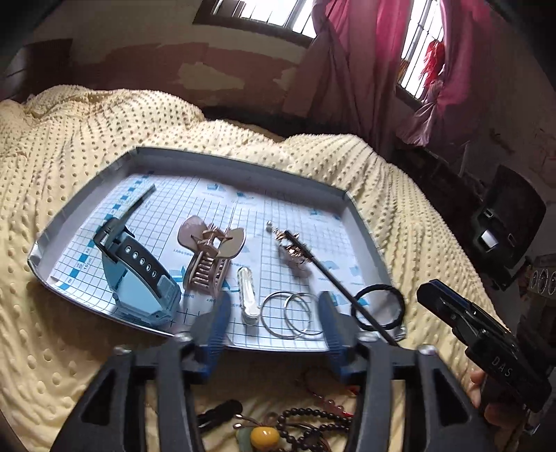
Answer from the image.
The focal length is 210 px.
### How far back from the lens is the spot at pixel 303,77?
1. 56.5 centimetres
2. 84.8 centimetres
2.

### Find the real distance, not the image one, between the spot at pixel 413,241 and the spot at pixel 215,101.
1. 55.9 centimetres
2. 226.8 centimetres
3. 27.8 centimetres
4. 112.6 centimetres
4.

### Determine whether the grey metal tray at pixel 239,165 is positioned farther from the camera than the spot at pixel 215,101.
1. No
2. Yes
1.

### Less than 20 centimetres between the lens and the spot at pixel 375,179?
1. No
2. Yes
1.

